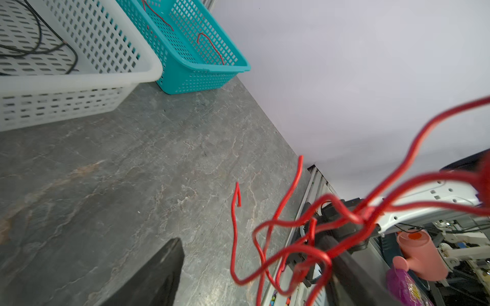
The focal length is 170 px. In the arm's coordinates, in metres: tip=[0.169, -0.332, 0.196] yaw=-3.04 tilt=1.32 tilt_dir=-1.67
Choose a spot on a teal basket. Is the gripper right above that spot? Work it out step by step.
Teal basket: pixel (194, 69)
Going straight down, the gripper lands at: (148, 296)
Error right in the image ≈ -0.059 m (measured in the arm's xy plane; from this camera angle, the point appears right of the landing spot)
Error up in the image ≈ 0.274 m
Image right, in the arm's axes = (cos(yaw), sin(yaw)) = (cos(-3.04), sin(-3.04)) = (-0.995, -0.101)
Image up, in the arm's axes = (-sin(yaw), cos(yaw)) = (0.101, -0.995)
Move = error right × image right + error up × image up = -0.059 × (-0.995, -0.101) + 0.274 × (0.101, -0.995) = (0.086, -0.267) m
Goal = tip + move = (0.169, -0.332) + (0.086, -0.267) = (0.255, -0.599) m
Distance to move = √(0.086² + (-0.267)²) = 0.281 m
Lined up (within 0.02 m)? 0.281 ≥ 0.02, so no
